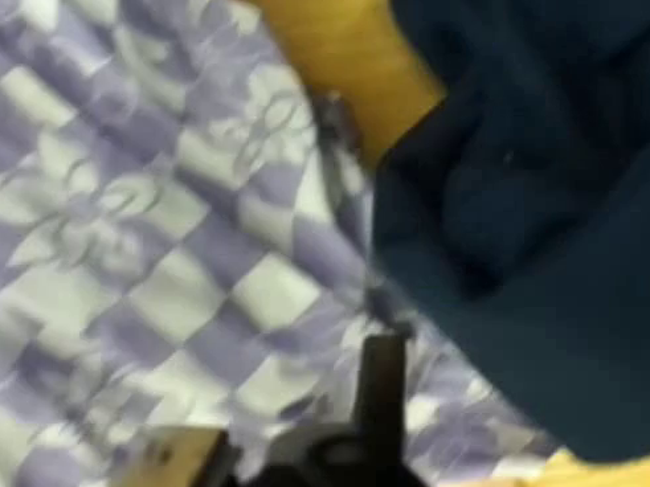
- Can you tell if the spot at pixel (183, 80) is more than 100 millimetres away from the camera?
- yep
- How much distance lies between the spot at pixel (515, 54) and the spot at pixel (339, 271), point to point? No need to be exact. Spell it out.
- seventy millimetres
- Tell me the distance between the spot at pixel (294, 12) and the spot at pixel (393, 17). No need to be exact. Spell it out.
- twenty-nine millimetres
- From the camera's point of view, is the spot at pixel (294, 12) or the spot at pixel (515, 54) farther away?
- the spot at pixel (294, 12)
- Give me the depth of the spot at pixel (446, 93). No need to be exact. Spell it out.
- two hundred fifty-one millimetres
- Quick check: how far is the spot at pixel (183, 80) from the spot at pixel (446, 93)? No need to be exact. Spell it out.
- sixty-six millimetres
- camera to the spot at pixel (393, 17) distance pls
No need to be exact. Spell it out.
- two hundred sixty-one millimetres
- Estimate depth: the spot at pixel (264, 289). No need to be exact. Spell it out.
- two hundred forty-four millimetres
